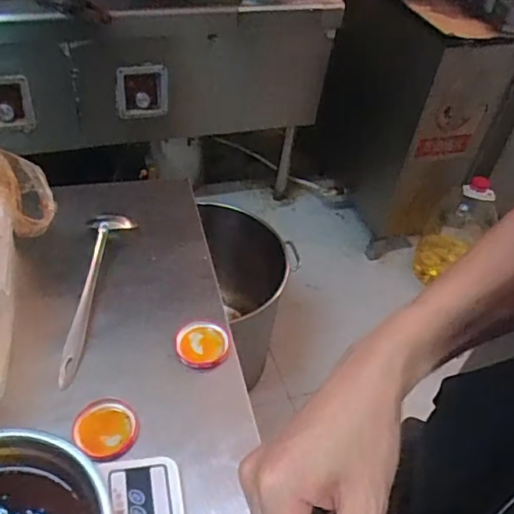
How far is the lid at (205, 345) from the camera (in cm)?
66.3
